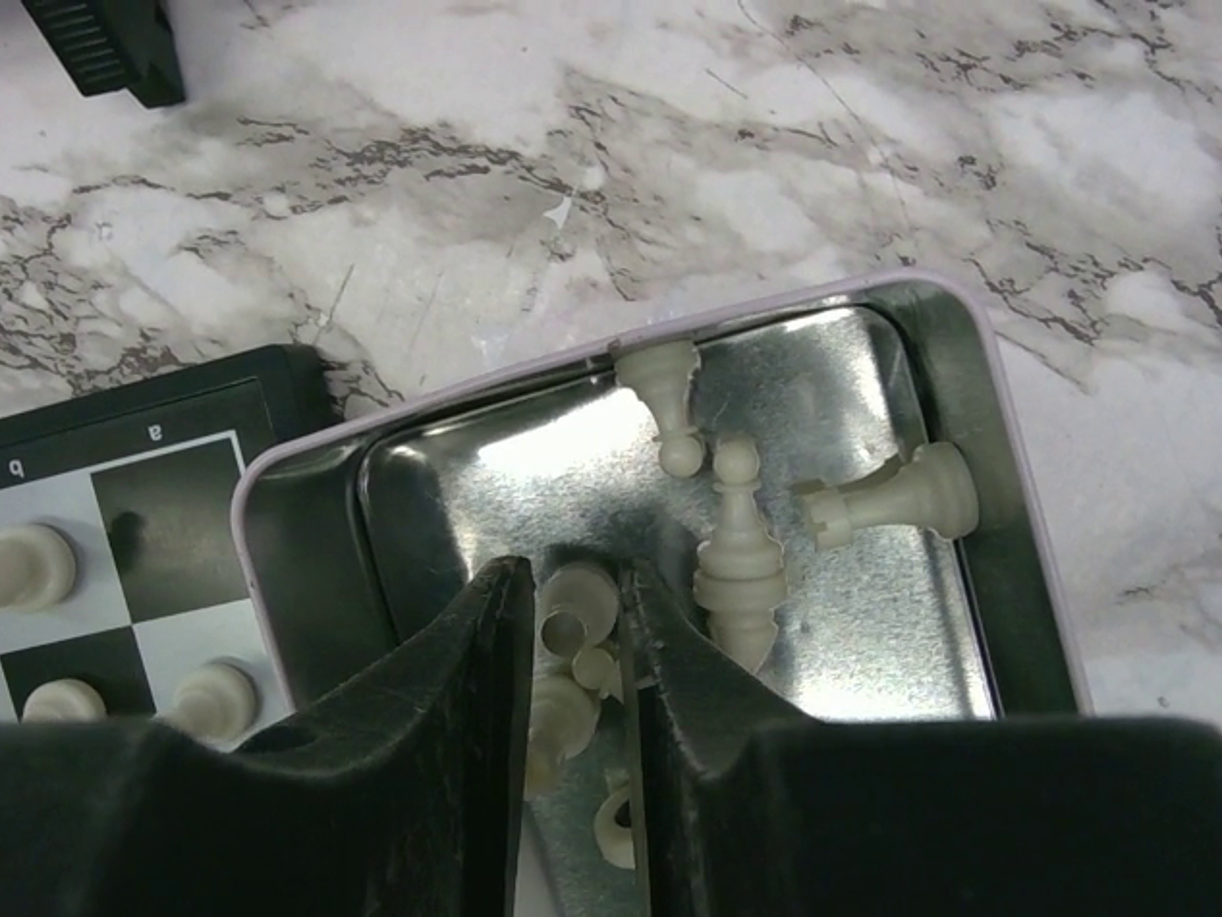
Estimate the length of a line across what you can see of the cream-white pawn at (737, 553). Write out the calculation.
Real span: about 1.5 cm
Edges: (697, 553), (782, 553)
Apparent span = 782 - 697 = 85 px
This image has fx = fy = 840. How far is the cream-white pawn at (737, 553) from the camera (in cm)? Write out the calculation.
Depth = focal length * real span / apparent span = 840 * 1.5 / 85 = 14.8 cm
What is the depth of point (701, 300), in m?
0.17
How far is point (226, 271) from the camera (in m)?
0.18
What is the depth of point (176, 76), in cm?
16.9
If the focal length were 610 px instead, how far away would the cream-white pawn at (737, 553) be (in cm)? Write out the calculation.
Depth = focal length * real span / apparent span = 610 * 1.5 / 85 = 10.8 cm
